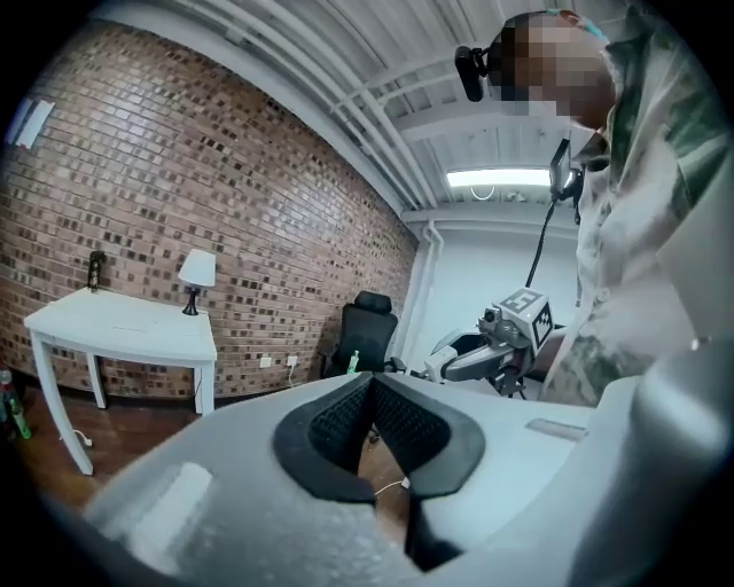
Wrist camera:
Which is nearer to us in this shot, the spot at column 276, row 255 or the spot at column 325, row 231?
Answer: The spot at column 276, row 255.
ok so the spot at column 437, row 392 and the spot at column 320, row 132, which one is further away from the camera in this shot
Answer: The spot at column 320, row 132.
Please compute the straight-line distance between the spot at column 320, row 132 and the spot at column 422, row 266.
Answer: Around 2476 millimetres.
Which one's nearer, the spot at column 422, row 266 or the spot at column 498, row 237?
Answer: The spot at column 498, row 237.
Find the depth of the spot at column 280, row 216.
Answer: Around 1147 millimetres.
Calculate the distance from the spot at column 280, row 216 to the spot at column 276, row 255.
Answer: Around 294 millimetres.
